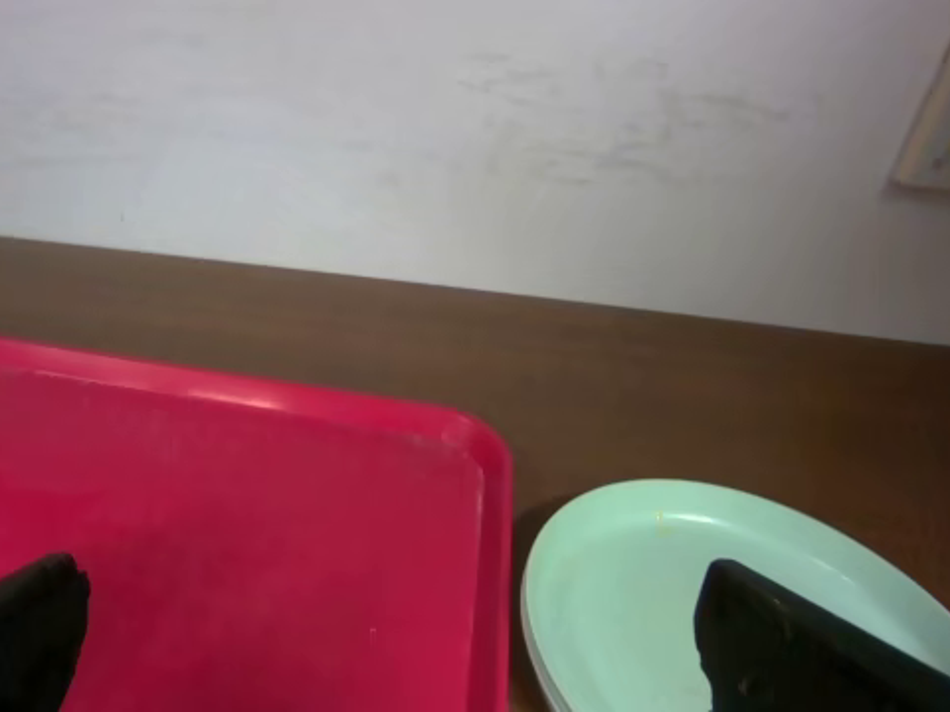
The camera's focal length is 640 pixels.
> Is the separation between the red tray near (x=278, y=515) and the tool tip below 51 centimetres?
yes
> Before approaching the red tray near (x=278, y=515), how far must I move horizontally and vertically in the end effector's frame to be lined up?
Shift 6.0 centimetres to the left and 15.0 centimetres down.
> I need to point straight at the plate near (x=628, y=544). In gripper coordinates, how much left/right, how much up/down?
The in-plane displacement from the gripper axis to the plate near (x=628, y=544) amounts to 12.3 centimetres to the right and 15.6 centimetres down.
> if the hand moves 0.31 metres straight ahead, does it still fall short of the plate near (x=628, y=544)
no
